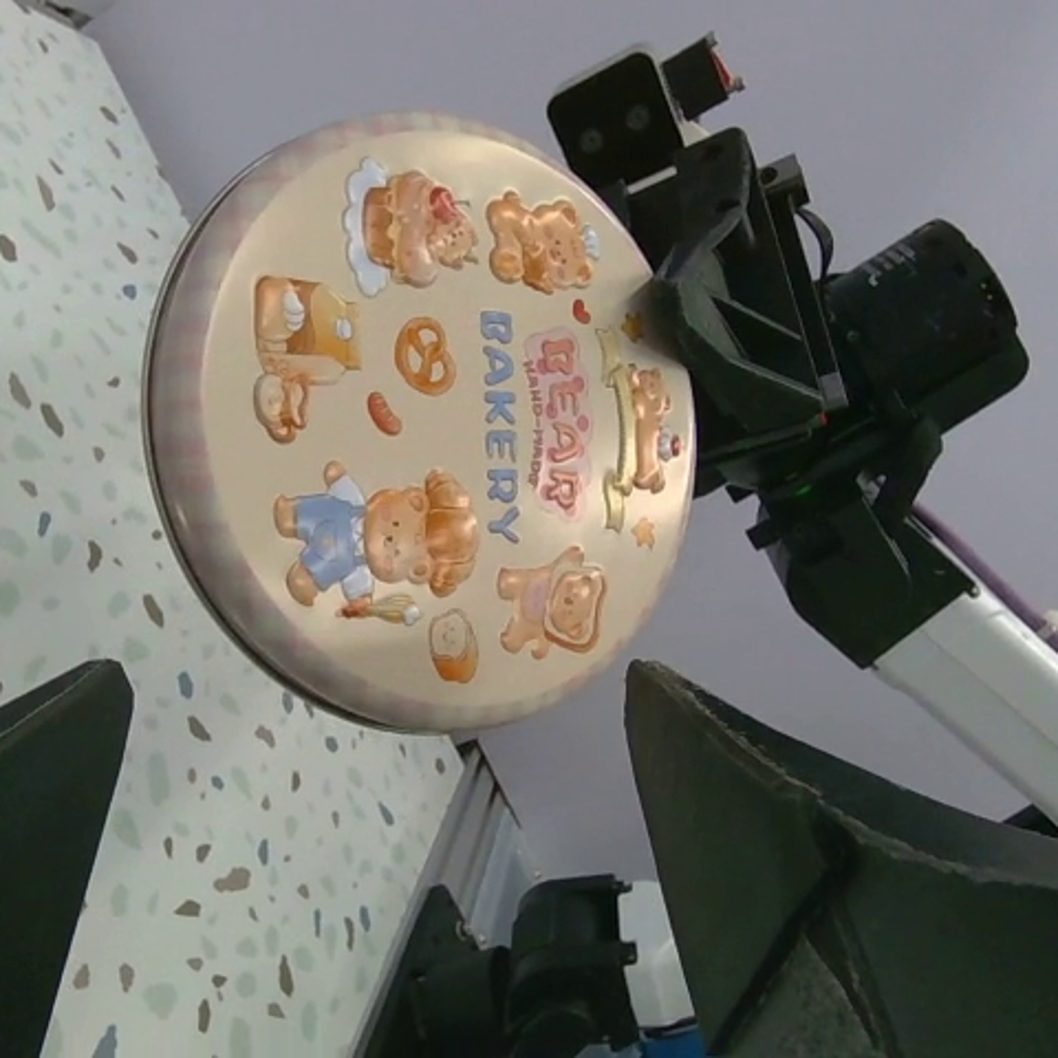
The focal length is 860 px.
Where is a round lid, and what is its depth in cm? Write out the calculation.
Position in the image: (422, 430)
Endpoints: (313, 136), (522, 717)
Apparent span = sqrt((522 - 313)^2 + (717 - 136)^2) = 617 px
True span: about 12.6 cm
Depth = focal length * true span / apparent span = 860 * 12.6 / 617 = 17.6 cm
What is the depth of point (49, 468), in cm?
45.4
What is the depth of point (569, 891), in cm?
51.7
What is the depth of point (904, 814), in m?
0.081
